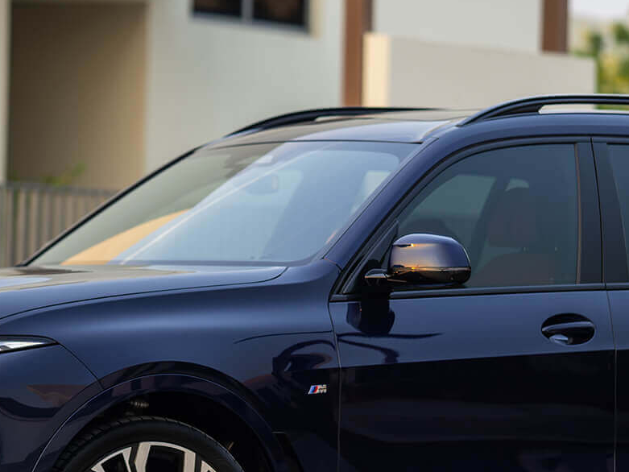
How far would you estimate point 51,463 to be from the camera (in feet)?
23.3

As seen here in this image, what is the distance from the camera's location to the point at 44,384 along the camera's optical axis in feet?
23.3

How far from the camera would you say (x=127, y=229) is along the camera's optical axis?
852 centimetres

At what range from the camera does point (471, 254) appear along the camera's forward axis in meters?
8.10

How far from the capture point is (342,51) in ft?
70.5

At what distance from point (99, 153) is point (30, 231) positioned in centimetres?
508

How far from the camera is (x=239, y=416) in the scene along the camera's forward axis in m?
7.44

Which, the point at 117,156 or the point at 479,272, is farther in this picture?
the point at 117,156

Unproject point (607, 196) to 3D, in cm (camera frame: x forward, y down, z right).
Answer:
(840, -14, 107)

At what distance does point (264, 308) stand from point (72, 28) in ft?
53.8

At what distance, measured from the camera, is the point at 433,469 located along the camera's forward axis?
7792mm

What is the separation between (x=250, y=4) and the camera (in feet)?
80.5

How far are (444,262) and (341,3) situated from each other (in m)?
17.8

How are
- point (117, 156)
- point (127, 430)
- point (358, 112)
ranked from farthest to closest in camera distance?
1. point (117, 156)
2. point (358, 112)
3. point (127, 430)

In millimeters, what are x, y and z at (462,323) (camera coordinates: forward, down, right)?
(7875, 298, 506)

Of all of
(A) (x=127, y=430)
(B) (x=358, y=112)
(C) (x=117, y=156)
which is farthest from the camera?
(C) (x=117, y=156)

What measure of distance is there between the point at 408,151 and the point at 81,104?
619 inches

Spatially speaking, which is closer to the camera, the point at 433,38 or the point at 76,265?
the point at 76,265

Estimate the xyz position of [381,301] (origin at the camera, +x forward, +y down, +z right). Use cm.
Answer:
(776, 22, 22)

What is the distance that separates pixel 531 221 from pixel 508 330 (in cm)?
49

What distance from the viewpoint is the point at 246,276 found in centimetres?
765

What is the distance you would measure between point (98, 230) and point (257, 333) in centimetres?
140

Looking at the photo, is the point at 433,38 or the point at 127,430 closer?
the point at 127,430
